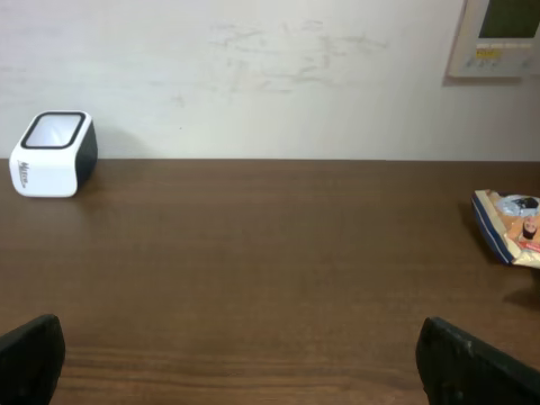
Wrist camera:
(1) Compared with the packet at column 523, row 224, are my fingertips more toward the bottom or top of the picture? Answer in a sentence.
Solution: The fingertips are closer to the bottom edge than the packet at column 523, row 224.
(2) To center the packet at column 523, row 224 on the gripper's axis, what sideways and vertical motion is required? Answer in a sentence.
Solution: To center the packet at column 523, row 224 on the tool axis, the gripper moves 31.0cm right and 11.6cm down.
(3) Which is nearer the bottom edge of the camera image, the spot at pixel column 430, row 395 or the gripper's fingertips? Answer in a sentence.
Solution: The spot at pixel column 430, row 395 is nearer the bottom of the camera image than the gripper's fingertips.
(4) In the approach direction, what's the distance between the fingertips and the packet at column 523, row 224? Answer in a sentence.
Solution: Ignoring sideways offset, the packet at column 523, row 224 is ahead of the fingertips along the gripper's pointing direction by 28.0cm.
